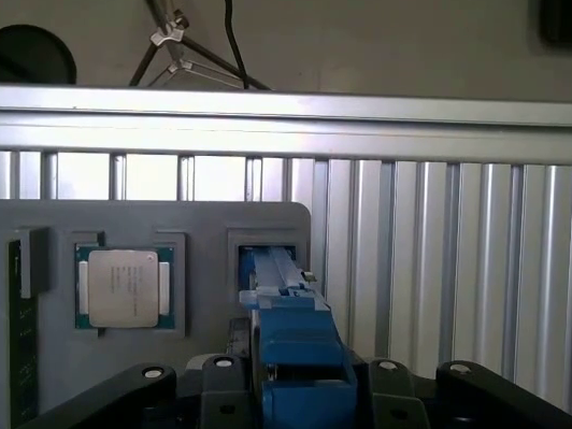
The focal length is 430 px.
Is the square silver processor chip's width under 50 millimetres? Yes
At what distance from the camera does the square silver processor chip appear in mm? 222 millimetres
